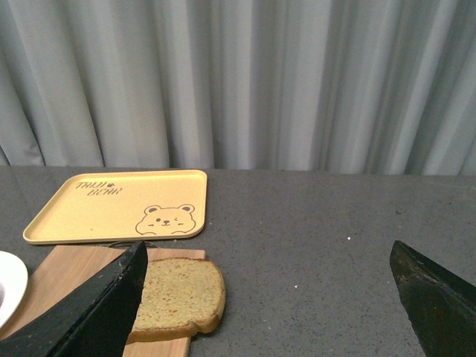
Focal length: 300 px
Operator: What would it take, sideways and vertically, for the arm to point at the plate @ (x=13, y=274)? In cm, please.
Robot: left by 31.4cm and down by 23.9cm
